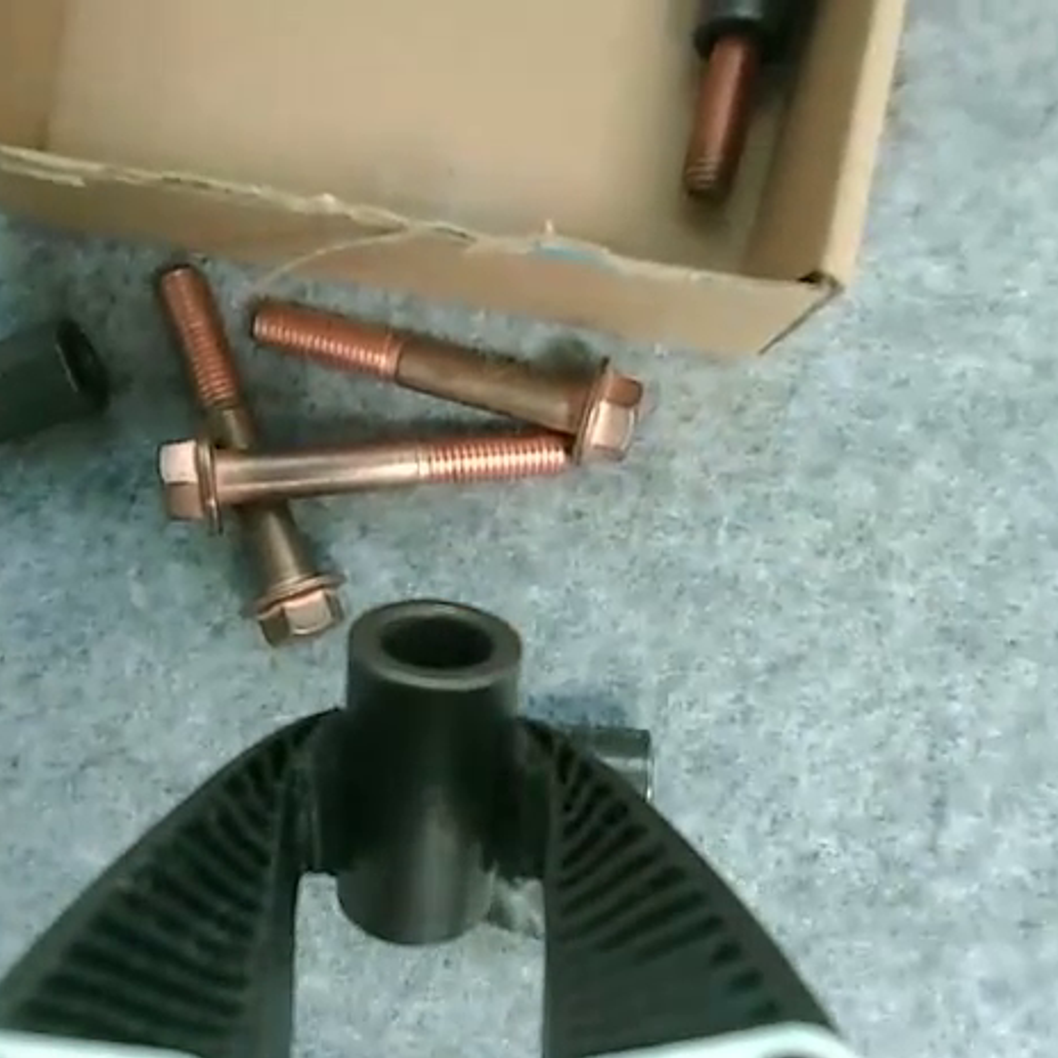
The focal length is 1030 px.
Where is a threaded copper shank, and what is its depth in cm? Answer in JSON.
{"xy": [359, 347], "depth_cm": 19.7}
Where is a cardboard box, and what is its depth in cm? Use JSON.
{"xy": [477, 153], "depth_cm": 20.4}
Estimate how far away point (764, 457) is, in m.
0.202
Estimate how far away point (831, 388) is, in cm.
20.2
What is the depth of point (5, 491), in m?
0.206
